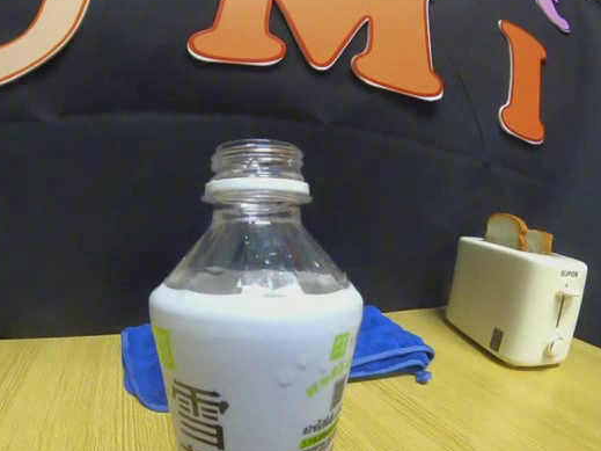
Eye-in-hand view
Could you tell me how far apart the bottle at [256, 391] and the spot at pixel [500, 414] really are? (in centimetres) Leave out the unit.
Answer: 30.3
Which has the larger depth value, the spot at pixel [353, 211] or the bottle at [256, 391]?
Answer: spot at pixel [353, 211]
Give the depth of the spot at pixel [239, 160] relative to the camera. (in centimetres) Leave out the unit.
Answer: 9.0
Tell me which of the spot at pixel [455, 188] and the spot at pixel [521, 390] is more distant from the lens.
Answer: spot at pixel [455, 188]
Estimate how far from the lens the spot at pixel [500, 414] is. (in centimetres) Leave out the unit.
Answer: 25.5
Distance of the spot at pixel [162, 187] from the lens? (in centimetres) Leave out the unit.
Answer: 37.6
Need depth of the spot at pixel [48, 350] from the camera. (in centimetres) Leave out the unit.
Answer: 31.8
